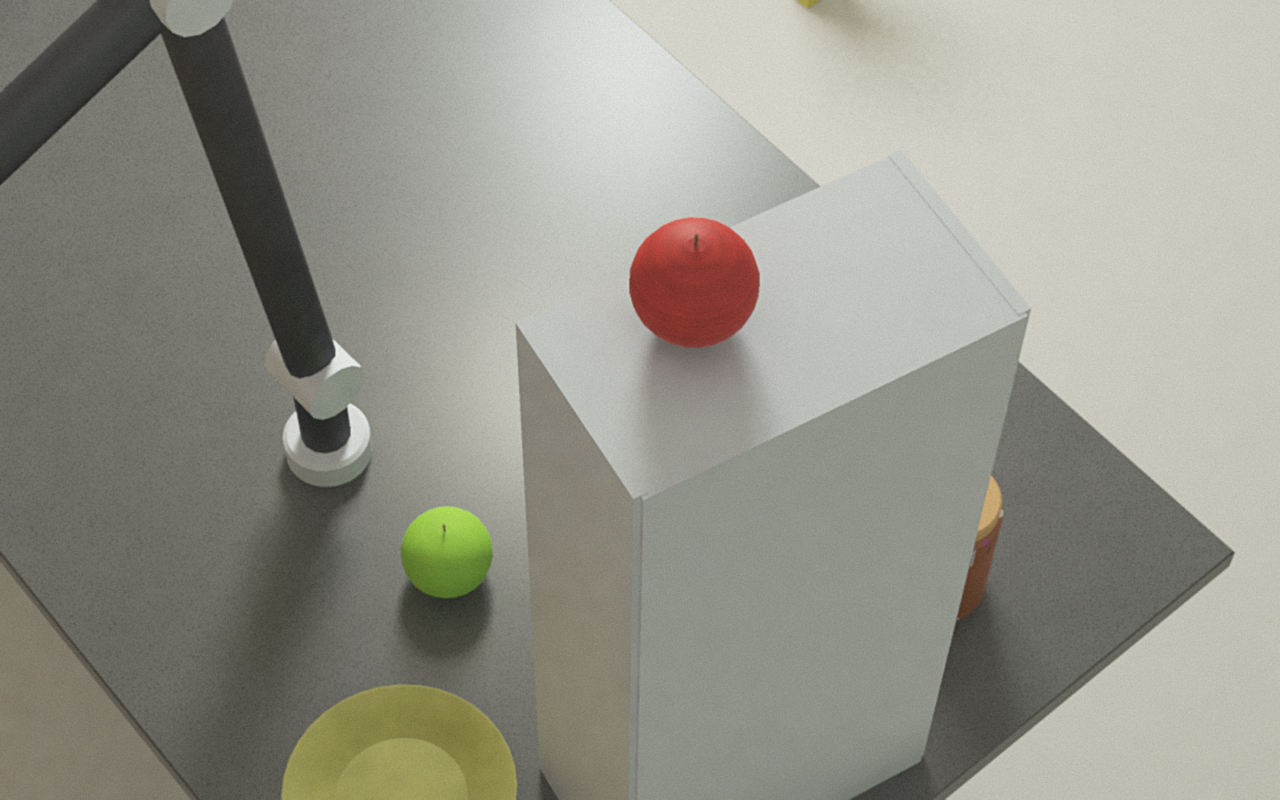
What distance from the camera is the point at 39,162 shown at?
248.4 cm

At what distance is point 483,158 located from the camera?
8.179 ft

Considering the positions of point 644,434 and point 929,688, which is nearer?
point 644,434

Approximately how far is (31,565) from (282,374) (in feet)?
0.987

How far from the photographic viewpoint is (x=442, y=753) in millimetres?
2106

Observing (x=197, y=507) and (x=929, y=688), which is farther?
(x=197, y=507)

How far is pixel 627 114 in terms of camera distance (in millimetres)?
2529

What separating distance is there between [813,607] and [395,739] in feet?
1.719

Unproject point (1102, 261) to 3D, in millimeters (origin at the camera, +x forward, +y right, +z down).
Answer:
(3553, 681, -204)

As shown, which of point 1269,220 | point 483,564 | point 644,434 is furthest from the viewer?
point 1269,220

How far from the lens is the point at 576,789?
2.002 meters

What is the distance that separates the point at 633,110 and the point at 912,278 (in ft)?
3.250

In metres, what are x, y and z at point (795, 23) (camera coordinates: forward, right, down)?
(3.815, 0.246, -0.595)

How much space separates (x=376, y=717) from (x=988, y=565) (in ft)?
1.823

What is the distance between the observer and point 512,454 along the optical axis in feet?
7.505

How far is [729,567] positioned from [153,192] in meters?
1.060

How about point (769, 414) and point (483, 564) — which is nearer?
point (769, 414)

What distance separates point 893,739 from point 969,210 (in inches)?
66.65

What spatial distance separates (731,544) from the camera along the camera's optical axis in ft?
5.236

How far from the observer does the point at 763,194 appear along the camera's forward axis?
2470mm

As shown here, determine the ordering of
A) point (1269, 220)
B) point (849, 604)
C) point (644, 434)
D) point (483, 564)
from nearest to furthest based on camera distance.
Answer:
point (644, 434)
point (849, 604)
point (483, 564)
point (1269, 220)

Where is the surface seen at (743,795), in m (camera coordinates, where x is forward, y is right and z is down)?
(1.952, 0.084, 0.320)

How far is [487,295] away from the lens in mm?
2393
